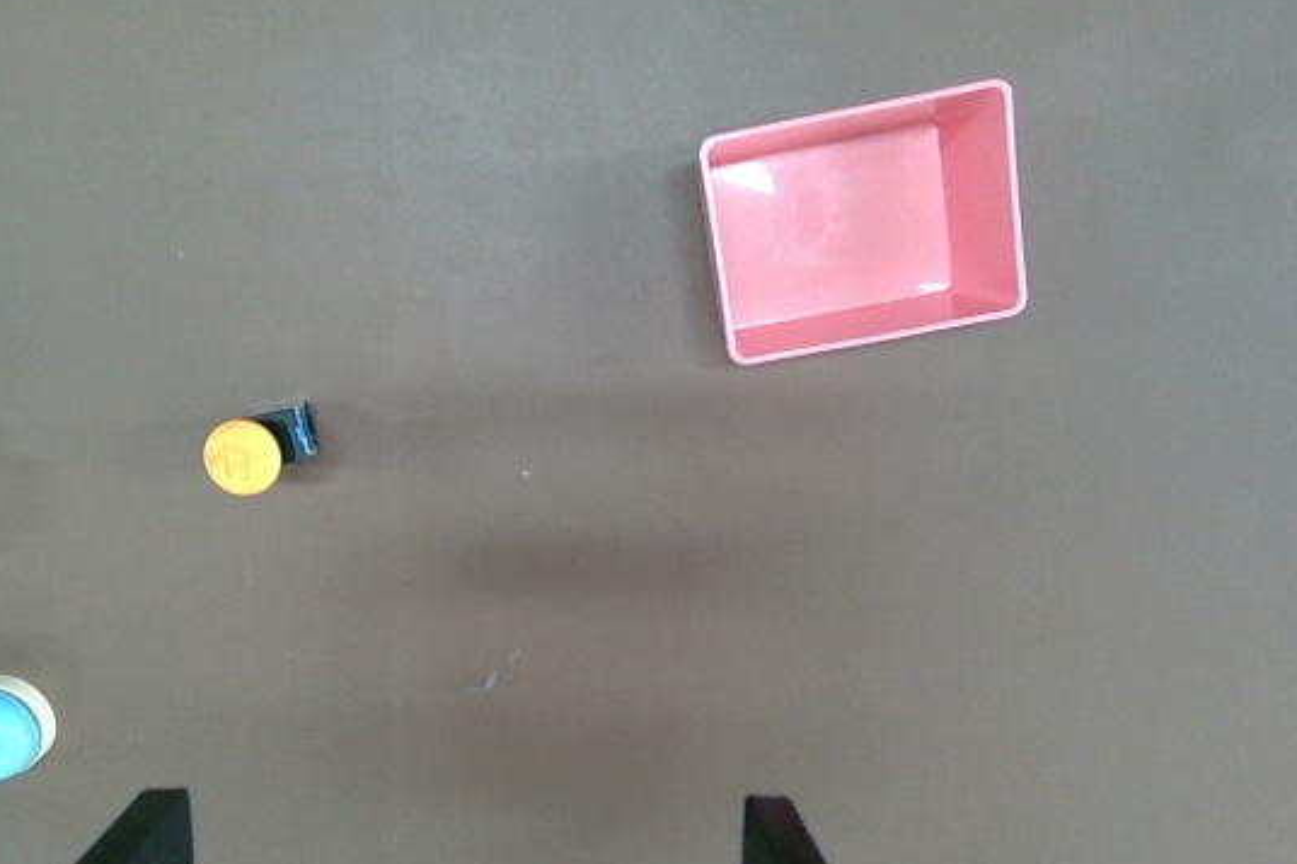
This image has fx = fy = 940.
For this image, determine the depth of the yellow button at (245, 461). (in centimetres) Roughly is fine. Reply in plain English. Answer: From the lens, the yellow button at (245, 461) is about 47 centimetres away.
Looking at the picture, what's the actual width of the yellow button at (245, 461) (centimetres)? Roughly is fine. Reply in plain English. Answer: The physical width of the yellow button at (245, 461) comes out to 4 centimetres.
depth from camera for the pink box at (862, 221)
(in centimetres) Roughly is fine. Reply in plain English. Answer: From the lens, the pink box at (862, 221) is about 51 centimetres away.
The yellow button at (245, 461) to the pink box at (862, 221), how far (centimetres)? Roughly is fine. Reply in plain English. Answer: The distance separating the yellow button at (245, 461) and the pink box at (862, 221) is roughly 35 centimetres.
